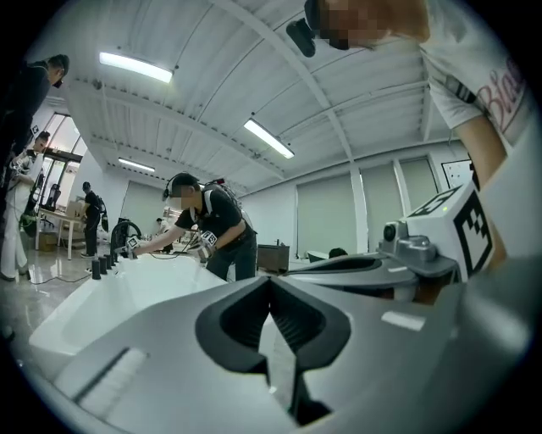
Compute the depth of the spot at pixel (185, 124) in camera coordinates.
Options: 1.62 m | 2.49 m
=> 1.62 m
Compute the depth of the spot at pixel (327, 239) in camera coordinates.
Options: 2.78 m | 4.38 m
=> 2.78 m
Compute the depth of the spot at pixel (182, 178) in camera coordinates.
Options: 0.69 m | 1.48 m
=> 0.69 m
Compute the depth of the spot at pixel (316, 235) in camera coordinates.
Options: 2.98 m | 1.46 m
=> 2.98 m
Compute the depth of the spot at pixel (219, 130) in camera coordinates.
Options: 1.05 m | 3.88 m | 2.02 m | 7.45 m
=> 2.02 m
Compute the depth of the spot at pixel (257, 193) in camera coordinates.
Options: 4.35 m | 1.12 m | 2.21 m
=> 4.35 m
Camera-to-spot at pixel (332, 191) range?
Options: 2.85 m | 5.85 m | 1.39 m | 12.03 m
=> 2.85 m
